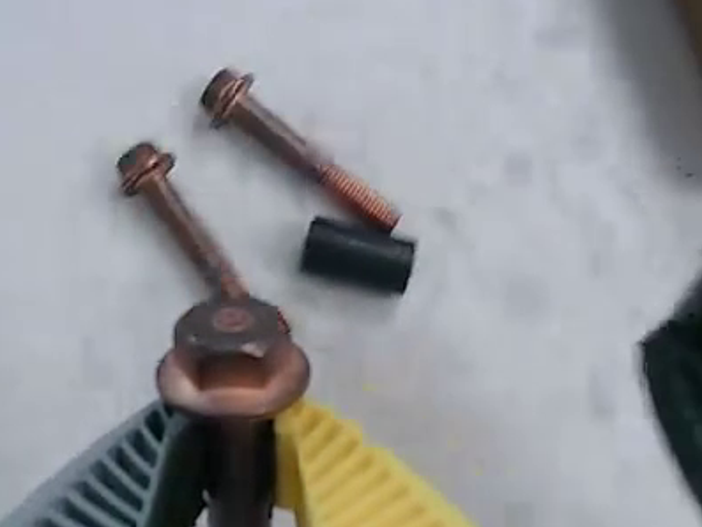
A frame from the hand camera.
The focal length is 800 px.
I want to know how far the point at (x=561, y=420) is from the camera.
9.6 in

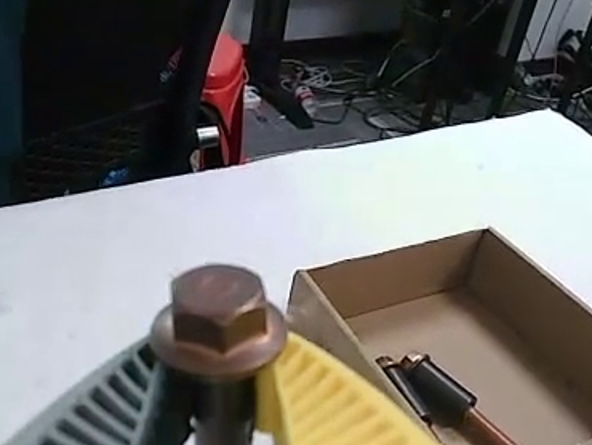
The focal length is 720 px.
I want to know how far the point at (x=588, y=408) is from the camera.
17.3 in

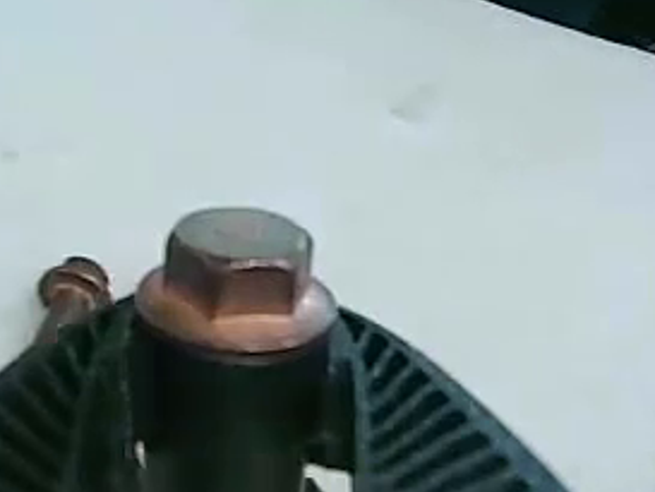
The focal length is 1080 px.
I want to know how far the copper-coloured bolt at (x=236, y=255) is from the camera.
4.5 in

